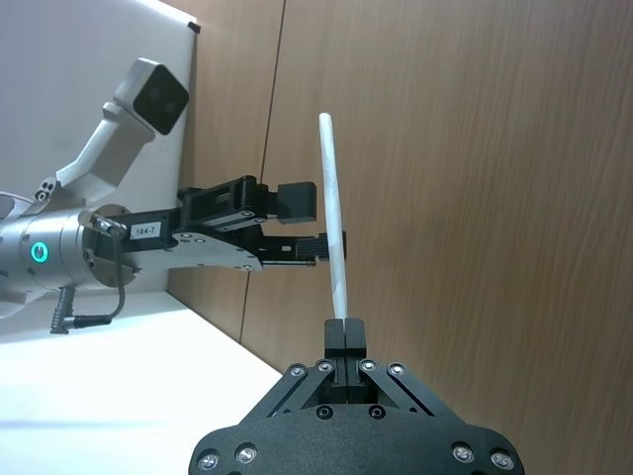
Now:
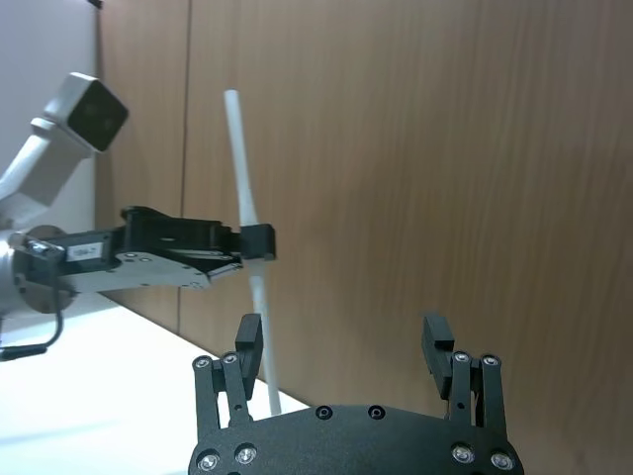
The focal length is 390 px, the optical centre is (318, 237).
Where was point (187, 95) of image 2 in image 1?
[270, 115]
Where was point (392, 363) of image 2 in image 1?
[459, 399]
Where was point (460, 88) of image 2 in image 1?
[555, 121]
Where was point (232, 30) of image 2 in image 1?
[320, 56]
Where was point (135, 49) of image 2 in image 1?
[226, 71]
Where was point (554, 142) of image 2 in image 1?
out of view
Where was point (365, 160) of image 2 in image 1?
[445, 188]
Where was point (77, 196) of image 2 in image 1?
[160, 203]
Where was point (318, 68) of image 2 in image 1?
[403, 95]
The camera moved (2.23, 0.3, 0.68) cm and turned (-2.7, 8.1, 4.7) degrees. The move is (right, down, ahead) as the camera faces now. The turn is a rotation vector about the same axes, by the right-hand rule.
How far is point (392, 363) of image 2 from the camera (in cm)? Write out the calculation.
Same point in image 1: (459, 399)
Lens distortion: small
With the camera's turn undone = (459, 399) rotated by (2.7, -8.1, -4.7) degrees = (409, 363)
Shift in x = 409 - 392 = 17 px
Pixels from centre = 409 - 318 = 91 px
Depth = (focal length × move right - pixels from centre × move ahead) / shift = (390 × 2.23 - 91 × 0.68) / 17 = (869.7 - 61.88) / 17 = 807.82 / 17 = 47.5 cm
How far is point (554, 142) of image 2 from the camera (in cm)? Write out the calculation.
Same point in image 1: out of view, so can't triangulate
Depth by eye ≈ 34.7 cm
